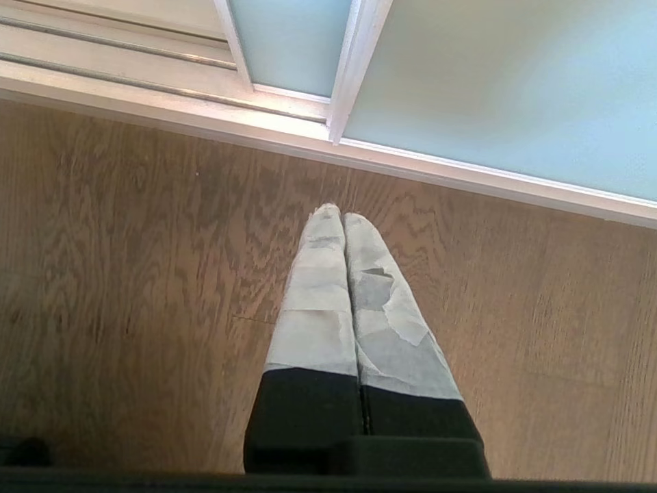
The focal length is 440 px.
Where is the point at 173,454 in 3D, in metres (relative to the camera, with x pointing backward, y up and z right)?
(-0.578, -0.283, -0.211)

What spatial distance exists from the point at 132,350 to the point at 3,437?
0.210 meters

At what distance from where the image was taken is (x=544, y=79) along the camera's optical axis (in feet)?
0.984

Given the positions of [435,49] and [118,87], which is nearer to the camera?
[435,49]

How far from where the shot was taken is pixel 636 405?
2.118ft

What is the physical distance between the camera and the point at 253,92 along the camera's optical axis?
0.512 meters

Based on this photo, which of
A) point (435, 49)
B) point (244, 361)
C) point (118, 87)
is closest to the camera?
point (435, 49)

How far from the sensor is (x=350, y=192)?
0.603m

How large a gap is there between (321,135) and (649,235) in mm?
494

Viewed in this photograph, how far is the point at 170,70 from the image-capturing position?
1.659ft

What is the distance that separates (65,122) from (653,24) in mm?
619

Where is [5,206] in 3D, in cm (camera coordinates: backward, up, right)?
(-55.6, 5.4, -43.5)

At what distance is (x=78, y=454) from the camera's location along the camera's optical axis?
565 mm

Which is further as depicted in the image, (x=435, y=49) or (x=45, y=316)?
(x=45, y=316)

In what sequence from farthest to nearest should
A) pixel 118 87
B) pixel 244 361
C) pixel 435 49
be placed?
pixel 244 361
pixel 118 87
pixel 435 49

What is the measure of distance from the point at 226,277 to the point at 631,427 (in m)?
0.610

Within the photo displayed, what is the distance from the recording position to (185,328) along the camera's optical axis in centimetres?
58.0

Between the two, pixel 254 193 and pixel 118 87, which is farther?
pixel 254 193

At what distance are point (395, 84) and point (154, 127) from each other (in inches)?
14.53

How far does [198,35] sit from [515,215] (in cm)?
47.8

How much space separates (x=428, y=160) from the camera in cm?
53.0

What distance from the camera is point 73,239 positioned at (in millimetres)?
565

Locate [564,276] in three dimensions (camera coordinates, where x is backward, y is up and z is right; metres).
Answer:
(-0.635, -0.043, 0.329)
